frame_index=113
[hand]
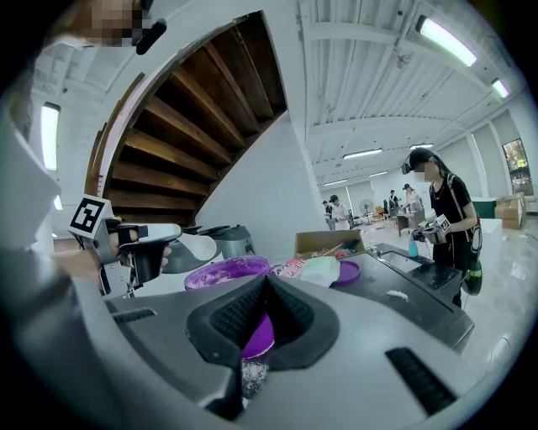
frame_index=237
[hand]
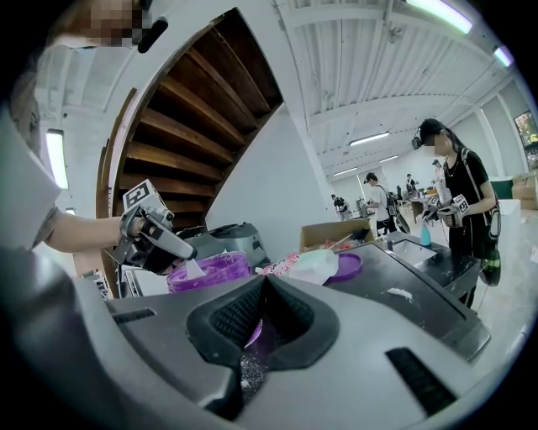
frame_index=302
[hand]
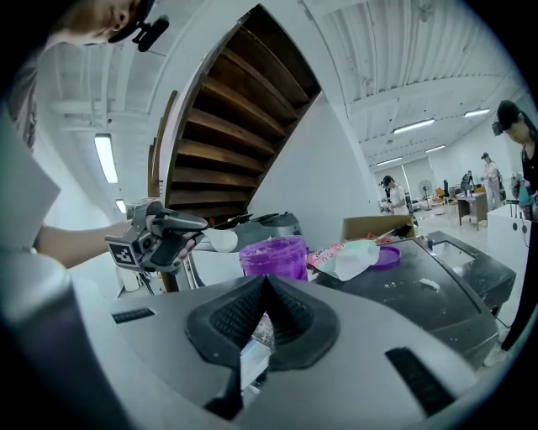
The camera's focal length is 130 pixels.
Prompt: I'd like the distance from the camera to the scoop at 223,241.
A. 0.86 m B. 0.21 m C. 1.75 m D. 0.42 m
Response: B

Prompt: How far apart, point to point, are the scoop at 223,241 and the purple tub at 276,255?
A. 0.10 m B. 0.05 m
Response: A

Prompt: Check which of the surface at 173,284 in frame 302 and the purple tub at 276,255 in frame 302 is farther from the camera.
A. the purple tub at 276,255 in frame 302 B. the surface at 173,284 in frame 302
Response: B

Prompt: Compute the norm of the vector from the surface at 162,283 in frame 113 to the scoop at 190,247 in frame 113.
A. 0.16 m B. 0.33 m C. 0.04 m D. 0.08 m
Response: B

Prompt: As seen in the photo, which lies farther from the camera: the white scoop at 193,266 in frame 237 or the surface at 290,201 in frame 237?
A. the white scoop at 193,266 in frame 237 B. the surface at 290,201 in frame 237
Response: B

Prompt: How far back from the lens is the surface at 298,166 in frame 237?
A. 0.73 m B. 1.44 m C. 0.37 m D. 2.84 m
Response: B

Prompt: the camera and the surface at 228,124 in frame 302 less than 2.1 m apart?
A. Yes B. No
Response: A

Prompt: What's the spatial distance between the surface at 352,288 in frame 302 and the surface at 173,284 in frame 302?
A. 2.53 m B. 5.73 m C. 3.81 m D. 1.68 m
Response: D

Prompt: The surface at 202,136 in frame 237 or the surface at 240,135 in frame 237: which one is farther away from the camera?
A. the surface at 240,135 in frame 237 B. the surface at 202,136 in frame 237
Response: A

